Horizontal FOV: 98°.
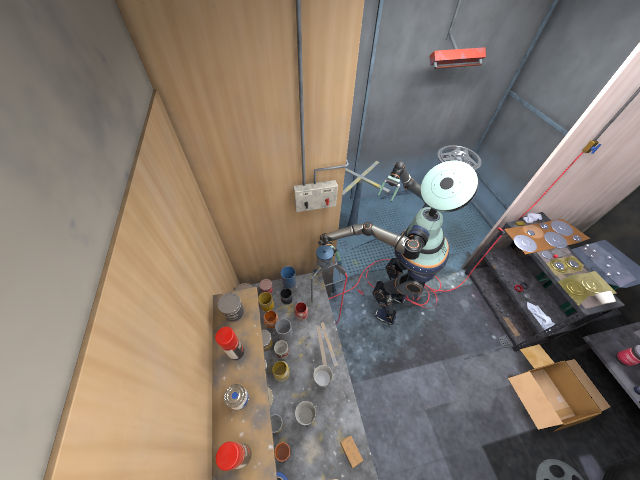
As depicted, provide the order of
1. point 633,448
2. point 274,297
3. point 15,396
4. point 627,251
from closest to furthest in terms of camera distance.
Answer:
point 15,396
point 274,297
point 633,448
point 627,251

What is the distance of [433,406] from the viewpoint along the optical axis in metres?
2.152

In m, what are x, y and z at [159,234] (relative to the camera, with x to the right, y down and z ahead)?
(-0.469, -0.016, 0.811)

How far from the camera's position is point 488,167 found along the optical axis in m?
3.224

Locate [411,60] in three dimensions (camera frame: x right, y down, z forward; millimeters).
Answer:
(773, -1516, 2346)

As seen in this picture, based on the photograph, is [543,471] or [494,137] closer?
[543,471]

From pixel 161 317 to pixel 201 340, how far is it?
0.333m

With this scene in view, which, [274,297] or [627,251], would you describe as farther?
[627,251]

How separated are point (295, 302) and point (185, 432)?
1048 mm

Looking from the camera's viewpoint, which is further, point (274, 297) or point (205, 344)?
point (274, 297)

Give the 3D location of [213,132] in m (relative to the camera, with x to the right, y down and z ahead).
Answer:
(-0.452, -0.456, 1.179)

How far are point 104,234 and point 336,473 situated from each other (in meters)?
1.384

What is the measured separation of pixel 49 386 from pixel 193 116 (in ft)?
3.326

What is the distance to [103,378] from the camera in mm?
477

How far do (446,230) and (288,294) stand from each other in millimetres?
2262

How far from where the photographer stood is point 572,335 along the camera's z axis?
2.517 metres

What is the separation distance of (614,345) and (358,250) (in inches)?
82.85

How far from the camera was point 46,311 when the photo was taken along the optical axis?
15.80 inches

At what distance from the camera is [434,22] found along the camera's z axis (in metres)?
2.161

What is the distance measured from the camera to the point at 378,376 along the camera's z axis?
2275mm

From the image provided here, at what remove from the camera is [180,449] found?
0.713 metres

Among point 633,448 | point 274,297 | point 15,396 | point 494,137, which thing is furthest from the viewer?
point 494,137

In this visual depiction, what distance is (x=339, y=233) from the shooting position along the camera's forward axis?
5.793 feet
